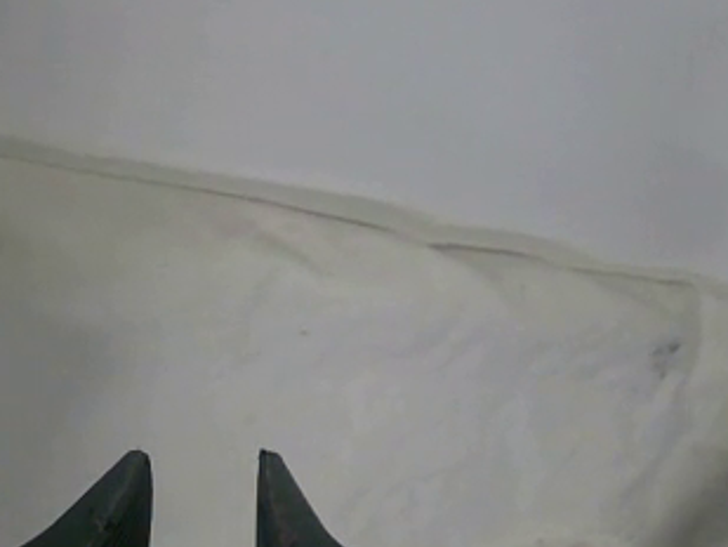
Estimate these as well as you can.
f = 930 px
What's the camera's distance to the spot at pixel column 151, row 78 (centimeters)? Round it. 19 cm.
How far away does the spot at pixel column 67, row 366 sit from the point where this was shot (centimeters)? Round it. 19 cm.
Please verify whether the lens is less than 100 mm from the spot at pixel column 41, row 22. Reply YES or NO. NO.
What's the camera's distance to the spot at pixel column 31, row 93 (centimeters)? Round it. 17 cm.
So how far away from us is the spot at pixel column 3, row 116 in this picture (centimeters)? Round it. 17 cm.
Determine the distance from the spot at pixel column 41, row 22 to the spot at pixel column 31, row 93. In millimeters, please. 13 mm.
